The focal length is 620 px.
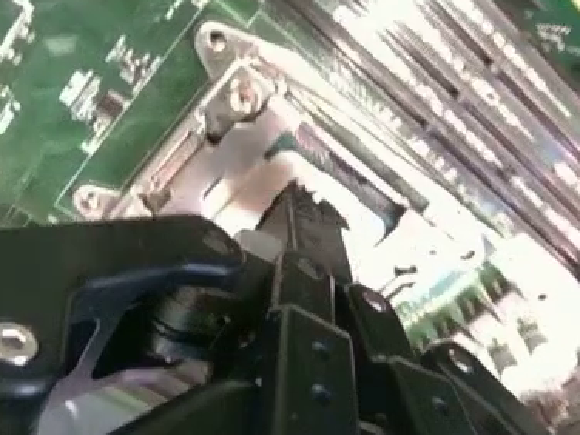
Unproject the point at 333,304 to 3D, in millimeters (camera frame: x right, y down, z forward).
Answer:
(8, 17, 117)

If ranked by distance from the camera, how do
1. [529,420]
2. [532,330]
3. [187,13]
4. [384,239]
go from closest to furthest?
[529,420], [187,13], [384,239], [532,330]

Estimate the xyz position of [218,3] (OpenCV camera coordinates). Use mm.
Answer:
(-17, -49, 144)

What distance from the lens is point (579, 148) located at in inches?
6.50

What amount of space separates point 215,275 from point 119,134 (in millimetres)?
69

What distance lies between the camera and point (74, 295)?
0.082m

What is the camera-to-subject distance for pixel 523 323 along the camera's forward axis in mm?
198

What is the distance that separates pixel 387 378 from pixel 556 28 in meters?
0.083

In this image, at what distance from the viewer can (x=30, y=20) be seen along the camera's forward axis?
143mm

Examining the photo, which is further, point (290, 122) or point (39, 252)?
point (290, 122)

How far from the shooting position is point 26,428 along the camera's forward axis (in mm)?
69

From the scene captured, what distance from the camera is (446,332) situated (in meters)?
0.195

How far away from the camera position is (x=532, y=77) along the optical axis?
0.508 feet

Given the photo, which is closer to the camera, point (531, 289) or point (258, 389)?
point (258, 389)

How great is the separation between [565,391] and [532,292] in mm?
49

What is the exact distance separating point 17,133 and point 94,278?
0.088 meters

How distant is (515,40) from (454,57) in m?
0.014

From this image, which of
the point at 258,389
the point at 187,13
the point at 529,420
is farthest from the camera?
the point at 187,13

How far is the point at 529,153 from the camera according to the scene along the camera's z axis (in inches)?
6.52

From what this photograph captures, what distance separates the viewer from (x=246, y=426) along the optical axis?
0.254ft

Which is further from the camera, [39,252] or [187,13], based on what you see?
[187,13]

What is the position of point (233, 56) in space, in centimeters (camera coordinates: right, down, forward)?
(-1.4, -3.8, 14.8)

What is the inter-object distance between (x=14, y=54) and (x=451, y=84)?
106 millimetres
